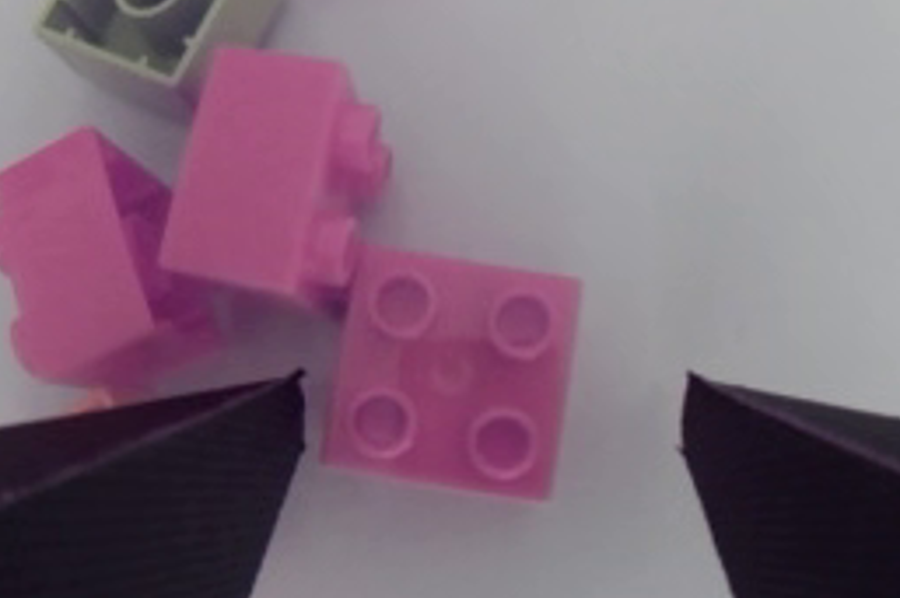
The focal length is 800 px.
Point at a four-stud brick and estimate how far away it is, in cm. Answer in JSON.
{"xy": [457, 372], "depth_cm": 10.5}
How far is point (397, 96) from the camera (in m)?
0.135
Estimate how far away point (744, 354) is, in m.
0.124
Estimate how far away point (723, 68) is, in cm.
13.8
